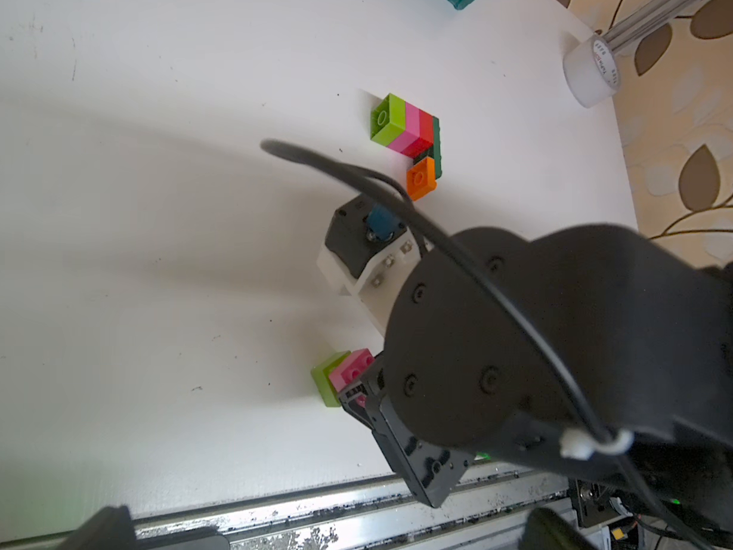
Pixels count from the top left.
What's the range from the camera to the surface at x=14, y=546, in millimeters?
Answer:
roughly 182 mm
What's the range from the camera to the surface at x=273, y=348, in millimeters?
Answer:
roughly 298 mm
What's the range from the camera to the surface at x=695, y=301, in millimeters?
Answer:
roughly 105 mm
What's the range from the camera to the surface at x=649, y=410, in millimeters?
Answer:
roughly 94 mm
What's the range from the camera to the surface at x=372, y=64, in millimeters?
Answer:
roughly 444 mm
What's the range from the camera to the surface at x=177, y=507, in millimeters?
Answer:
roughly 233 mm
